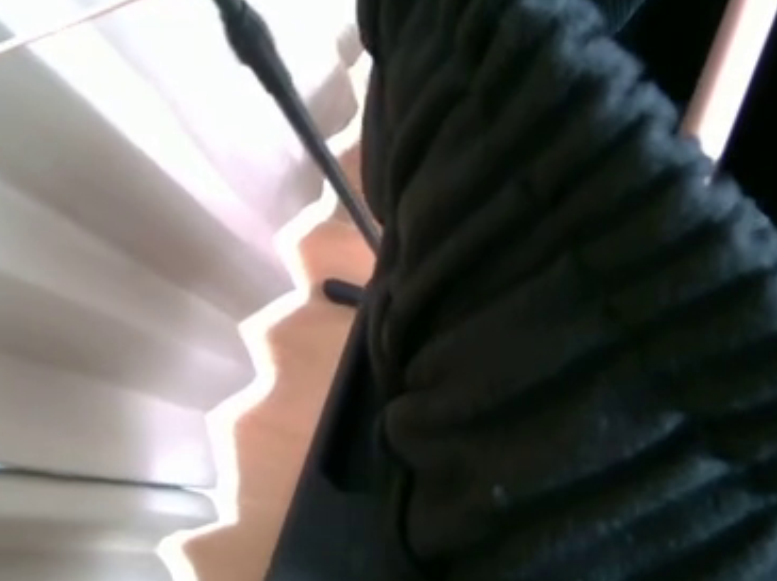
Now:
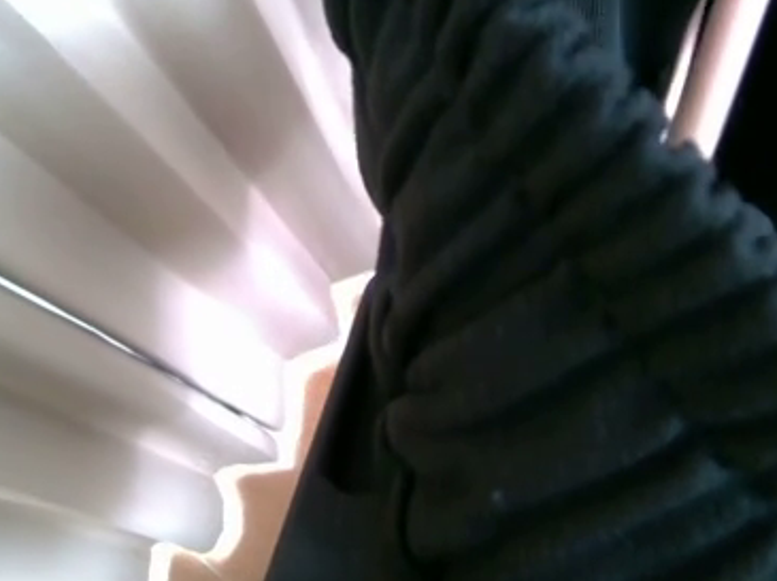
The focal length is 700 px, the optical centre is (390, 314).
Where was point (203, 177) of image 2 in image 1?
[53, 262]
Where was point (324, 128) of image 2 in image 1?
[180, 173]
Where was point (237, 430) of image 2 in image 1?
[169, 505]
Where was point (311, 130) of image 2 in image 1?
[166, 179]
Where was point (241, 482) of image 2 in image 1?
[187, 546]
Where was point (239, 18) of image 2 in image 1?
[46, 84]
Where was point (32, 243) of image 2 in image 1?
out of view
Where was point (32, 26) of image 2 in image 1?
out of view
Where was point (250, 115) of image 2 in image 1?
[91, 182]
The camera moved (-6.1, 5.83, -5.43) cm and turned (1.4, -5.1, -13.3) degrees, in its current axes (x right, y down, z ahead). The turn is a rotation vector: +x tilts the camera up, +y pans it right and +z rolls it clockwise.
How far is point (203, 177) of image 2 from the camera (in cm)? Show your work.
Same point in image 1: (53, 262)
Lens distortion: small
Without the rotation = (53, 262) rotated by (-1.4, 5.1, 13.3) degrees = (145, 215)
Disparity in x = 145 − 203 = -58 px
Pixels from centre = 145 − 390 = -245 px
Depth = (focal length × move right − pixels from centre × move ahead) / disparity = (700 × (-6.1) − (-245) × (-5.43)) / (-58) = (-4270 − 1330.35) / (-58) = -5600.35 / (-58) = 96.6 cm
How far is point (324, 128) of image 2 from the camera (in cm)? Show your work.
Same point in image 1: (180, 173)
Lens distortion: small
Without the rotation = (180, 173) rotated by (-1.4, 5.1, 13.3) degrees = (281, 157)
Disparity in x = 281 − 324 = -43 px
Pixels from centre = 281 − 390 = -109 px
Depth = (focal length × move right − pixels from centre × move ahead) / disparity = (700 × (-6.1) − (-109) × (-5.43)) / (-43) = (-4270 − 591.87) / (-43) = -4861.87 / (-43) = 113.1 cm
